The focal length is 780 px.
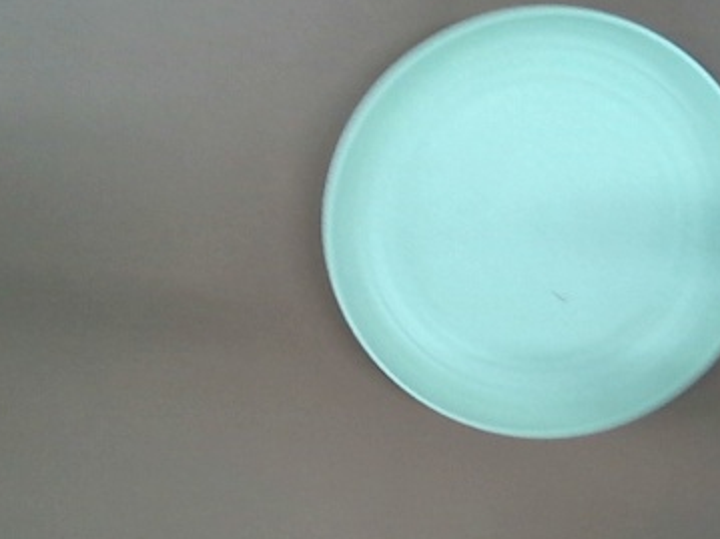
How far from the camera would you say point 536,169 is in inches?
15.79

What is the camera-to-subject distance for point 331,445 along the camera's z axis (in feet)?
1.54

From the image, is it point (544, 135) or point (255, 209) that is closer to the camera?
point (544, 135)

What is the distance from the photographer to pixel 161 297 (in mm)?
464

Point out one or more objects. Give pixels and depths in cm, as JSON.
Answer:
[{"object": "plate", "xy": [544, 221], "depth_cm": 40.7}]

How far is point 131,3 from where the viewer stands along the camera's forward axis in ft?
1.39

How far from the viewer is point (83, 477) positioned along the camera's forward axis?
1.660 ft

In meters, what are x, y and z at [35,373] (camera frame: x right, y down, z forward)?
(-0.194, 0.063, 0.492)

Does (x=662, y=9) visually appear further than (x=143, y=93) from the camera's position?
No

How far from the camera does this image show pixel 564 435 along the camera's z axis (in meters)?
0.42

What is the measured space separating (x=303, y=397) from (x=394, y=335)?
75mm

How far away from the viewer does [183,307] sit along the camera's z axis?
463 mm

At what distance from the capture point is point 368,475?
47.2 cm

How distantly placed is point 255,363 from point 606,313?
8.05 inches

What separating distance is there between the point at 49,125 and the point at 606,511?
389 mm

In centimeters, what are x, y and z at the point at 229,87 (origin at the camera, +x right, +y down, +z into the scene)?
(-6.8, -9.7, 42.5)

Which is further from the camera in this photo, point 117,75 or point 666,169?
point 117,75

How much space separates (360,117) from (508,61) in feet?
0.26
